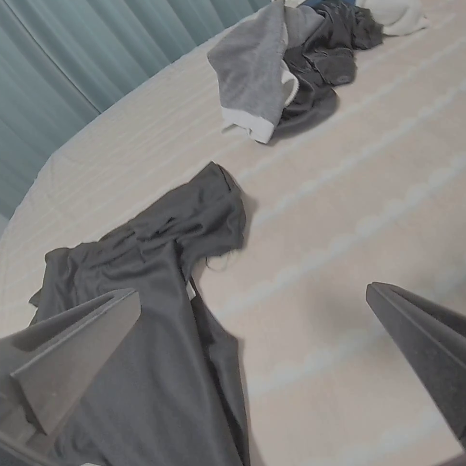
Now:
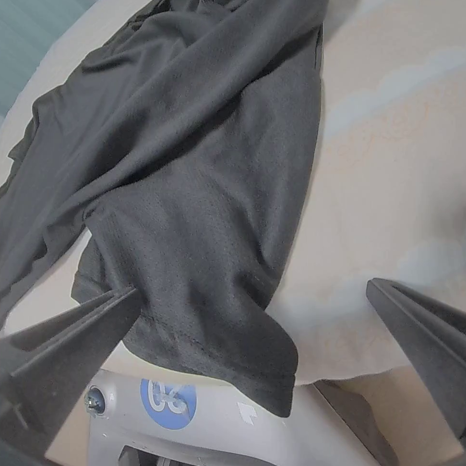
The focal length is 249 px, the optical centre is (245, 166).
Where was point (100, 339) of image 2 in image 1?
on the gripper
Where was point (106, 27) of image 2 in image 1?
[105, 188]
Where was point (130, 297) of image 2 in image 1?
on the gripper
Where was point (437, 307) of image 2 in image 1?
on the gripper
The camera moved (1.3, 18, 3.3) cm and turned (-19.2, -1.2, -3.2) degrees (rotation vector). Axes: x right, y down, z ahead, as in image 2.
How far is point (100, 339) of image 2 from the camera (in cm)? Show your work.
In image 1: it moves with the camera, so can't triangulate
Estimated depth ≈ 6.3 cm
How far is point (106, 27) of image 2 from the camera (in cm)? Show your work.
In image 1: (105, 188)
Lens distortion: too large to triangulate
Estimated depth ≈ 48.8 cm
